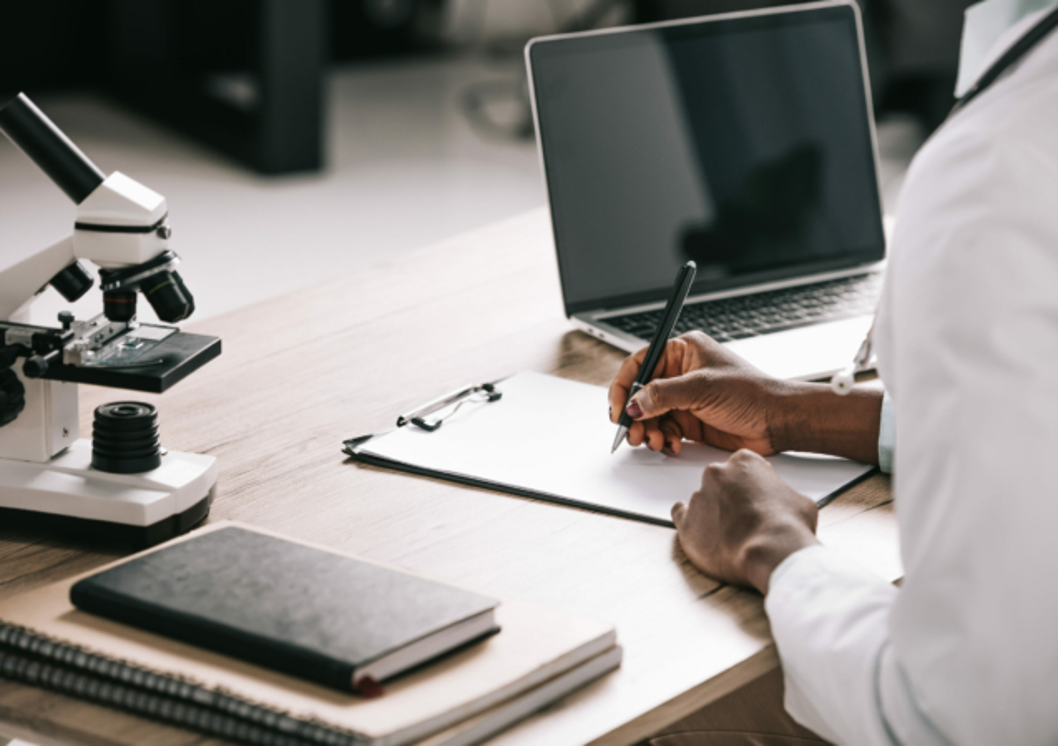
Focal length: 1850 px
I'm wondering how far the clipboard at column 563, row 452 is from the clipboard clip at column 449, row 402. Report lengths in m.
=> 0.11 m.
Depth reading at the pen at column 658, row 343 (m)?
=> 1.21 m.
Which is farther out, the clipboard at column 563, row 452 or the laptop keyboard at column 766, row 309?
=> The laptop keyboard.
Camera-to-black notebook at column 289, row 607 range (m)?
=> 0.96 m.
